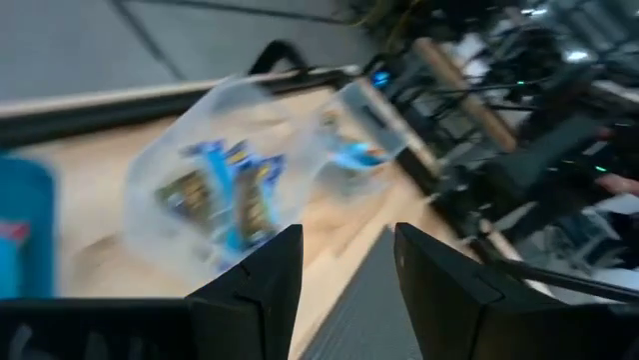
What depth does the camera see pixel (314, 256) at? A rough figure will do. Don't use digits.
Thirty-seven centimetres
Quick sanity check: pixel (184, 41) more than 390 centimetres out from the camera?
No
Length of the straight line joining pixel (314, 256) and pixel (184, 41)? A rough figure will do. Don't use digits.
One hundred eighty-nine centimetres
